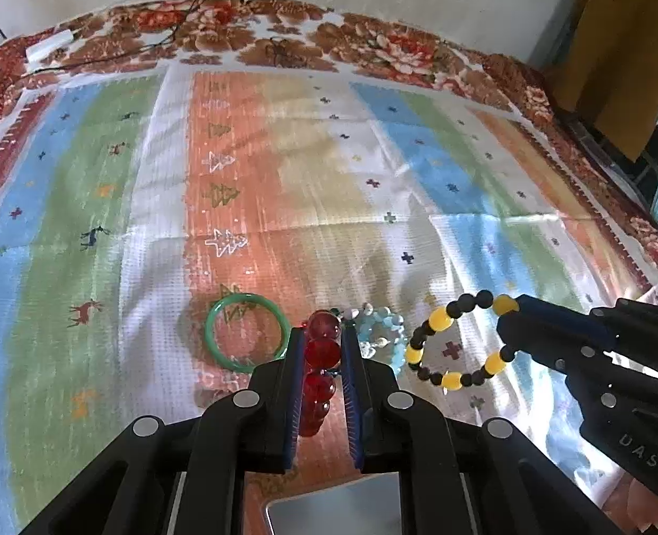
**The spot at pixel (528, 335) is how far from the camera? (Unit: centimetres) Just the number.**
12.8

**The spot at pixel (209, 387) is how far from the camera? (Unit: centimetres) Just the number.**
22.7

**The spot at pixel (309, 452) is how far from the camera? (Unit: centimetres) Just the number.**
21.9

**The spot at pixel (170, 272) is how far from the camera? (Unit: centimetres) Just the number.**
27.4

